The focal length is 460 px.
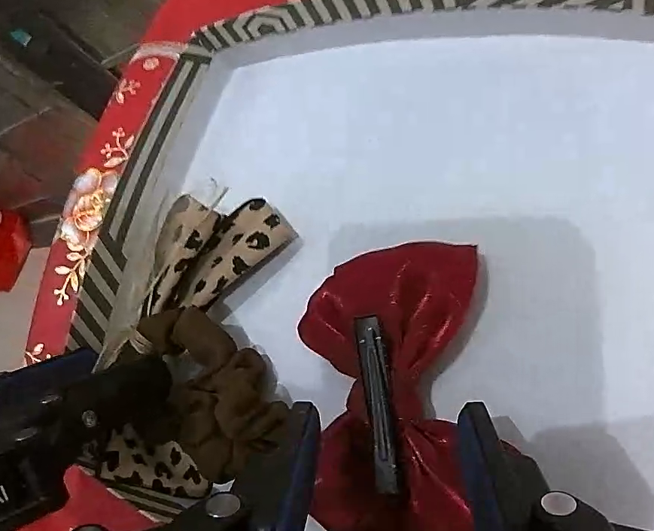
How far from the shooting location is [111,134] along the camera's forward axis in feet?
0.945

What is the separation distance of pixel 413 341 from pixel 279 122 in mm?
135

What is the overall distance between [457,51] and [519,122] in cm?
5.2

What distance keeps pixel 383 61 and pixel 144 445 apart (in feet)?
0.657

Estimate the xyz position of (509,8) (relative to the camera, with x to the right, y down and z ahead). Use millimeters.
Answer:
(74, -113, 167)

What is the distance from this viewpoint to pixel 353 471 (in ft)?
0.431

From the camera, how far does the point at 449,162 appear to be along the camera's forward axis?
0.171 metres

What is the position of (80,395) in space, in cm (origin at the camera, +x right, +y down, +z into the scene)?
(-7.6, 3.8, 12.3)

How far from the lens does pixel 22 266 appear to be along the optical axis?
6.561ft

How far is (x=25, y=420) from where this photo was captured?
0.324 feet

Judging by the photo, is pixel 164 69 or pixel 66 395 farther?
pixel 164 69

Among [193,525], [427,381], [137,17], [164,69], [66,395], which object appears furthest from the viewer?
[137,17]

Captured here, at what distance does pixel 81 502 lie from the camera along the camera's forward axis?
20.3 centimetres

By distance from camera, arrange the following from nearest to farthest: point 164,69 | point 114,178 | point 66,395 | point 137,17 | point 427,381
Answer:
point 66,395
point 427,381
point 114,178
point 164,69
point 137,17

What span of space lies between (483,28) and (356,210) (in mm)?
103

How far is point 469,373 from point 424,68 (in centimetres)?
13.5

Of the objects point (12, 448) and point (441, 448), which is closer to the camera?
point (12, 448)

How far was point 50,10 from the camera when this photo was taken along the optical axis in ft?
2.519

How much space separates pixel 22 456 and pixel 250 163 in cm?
16.6

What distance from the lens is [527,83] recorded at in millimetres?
168

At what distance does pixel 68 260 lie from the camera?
260 mm

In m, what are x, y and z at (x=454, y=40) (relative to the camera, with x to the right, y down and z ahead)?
(0.056, -0.106, 0.192)
